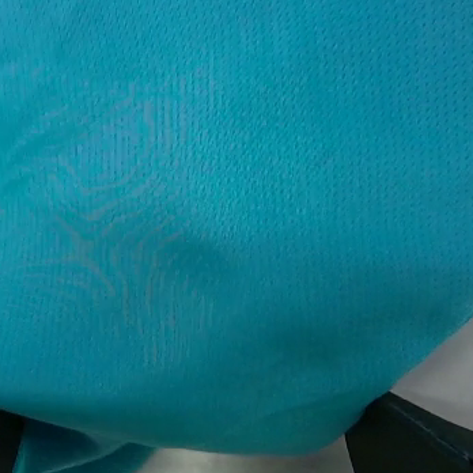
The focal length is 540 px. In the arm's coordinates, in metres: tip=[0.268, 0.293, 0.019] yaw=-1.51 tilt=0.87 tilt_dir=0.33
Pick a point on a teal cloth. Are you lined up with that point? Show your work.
Teal cloth: pixel (139, 222)
Where the gripper would land if it went straight down: (173, 383)
Error right in the picture: about 0.000 m
Error up in the picture: about 0.041 m
Picture right, in the arm's axes = (cos(yaw), sin(yaw)) = (cos(-1.51), sin(-1.51)) = (0.061, -0.998)
Picture up, in the arm's axes = (-sin(yaw), cos(yaw)) = (0.998, 0.061)
Move = error right * picture right + error up * picture up = 0.000 * (0.061, -0.998) + 0.041 * (0.998, 0.061) = (0.041, 0.003) m
Goal = tip + move = (0.268, 0.293) + (0.041, 0.003) = (0.309, 0.296) m
Length of the move = sqrt(0.041^2 + 0.003^2) = 0.041 m
Lined up (within 0.02 m)? 0.041 >= 0.02, so no
